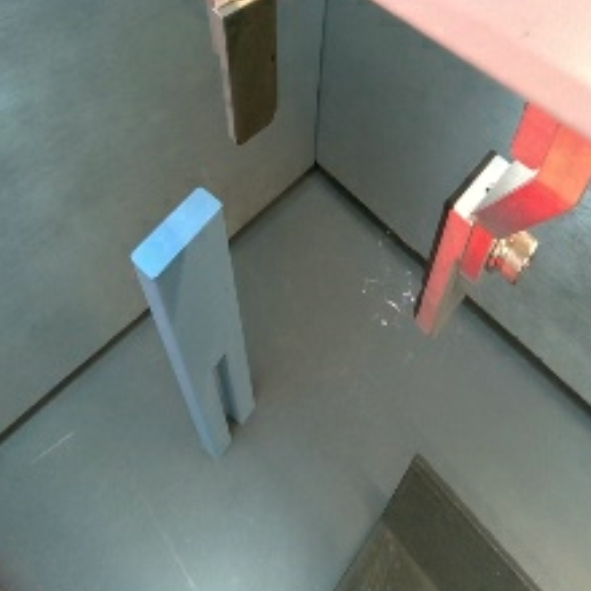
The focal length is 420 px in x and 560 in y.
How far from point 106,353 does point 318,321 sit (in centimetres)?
16.6

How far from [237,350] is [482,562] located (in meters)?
0.16

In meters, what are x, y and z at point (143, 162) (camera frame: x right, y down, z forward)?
(-0.119, -0.078, 0.330)

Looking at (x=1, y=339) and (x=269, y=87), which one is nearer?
(x=269, y=87)

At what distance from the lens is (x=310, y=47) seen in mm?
399

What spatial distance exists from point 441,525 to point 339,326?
13.3 cm

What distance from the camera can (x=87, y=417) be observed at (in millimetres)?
304

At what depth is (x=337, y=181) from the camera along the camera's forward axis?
40.9 centimetres

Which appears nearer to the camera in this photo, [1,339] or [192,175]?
[1,339]

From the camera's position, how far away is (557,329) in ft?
0.97

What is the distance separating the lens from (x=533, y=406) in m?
0.30

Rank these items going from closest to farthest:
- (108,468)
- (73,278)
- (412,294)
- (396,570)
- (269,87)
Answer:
(269,87), (396,570), (108,468), (73,278), (412,294)

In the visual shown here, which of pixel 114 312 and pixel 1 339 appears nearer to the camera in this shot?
pixel 1 339

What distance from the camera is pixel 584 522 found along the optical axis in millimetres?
263

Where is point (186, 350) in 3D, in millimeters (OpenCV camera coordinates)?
(-53, 20, 207)

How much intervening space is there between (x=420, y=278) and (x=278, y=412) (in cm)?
14.8

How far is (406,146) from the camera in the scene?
36.0cm

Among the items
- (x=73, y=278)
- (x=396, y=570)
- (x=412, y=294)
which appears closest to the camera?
(x=396, y=570)

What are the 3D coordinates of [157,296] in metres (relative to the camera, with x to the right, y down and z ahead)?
(-0.058, 0.000, 0.177)

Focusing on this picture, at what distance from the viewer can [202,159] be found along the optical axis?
0.35 m

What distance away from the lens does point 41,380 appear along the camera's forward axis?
11.87 inches

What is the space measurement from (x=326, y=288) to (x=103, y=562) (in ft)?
0.70

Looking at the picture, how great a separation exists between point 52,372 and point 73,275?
0.05 m
